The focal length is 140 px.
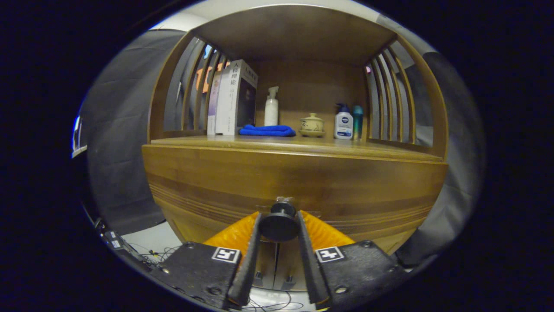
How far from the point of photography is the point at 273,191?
0.14 metres

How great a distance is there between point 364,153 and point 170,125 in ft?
4.12

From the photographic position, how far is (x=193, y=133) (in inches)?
12.40

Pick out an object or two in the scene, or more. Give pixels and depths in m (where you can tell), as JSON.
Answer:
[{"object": "countertop stand upright books", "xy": [231, 97], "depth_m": 0.328}, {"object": "wooden countertop", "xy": [346, 147]}, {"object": "white lotion bottle", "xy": [343, 122], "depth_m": 0.414}, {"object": "folded blue cloth", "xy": [268, 130], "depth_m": 0.349}, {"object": "white pump bottle", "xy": [272, 107], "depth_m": 0.426}, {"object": "round dark knob", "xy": [279, 224], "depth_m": 0.106}]

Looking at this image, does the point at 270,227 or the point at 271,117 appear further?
the point at 271,117

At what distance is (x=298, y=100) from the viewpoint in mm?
456

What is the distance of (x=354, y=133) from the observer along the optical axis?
43.4 cm

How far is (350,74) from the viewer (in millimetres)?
395

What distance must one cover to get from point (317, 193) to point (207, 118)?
0.39m

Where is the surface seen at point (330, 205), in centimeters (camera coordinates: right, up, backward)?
(5.4, -6.0, -14.0)

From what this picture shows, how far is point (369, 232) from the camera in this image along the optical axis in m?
0.14

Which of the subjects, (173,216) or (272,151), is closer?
(272,151)

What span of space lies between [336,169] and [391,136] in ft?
0.95

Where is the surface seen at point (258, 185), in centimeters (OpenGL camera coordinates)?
(-2.4, -3.3, -14.6)

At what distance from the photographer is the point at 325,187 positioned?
0.14 m

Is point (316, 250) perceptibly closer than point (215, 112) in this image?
Yes

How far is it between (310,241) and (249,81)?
473 millimetres

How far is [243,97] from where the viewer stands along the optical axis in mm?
360
